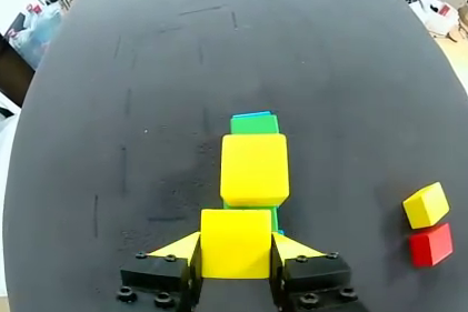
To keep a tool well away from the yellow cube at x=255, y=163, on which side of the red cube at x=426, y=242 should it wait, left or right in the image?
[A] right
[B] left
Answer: A
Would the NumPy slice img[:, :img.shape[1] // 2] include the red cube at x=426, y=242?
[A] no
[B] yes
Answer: A
